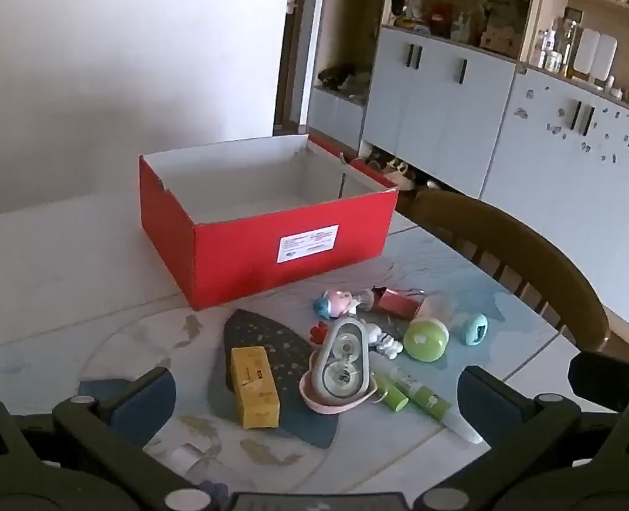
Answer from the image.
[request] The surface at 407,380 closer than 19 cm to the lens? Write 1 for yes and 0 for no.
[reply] 0
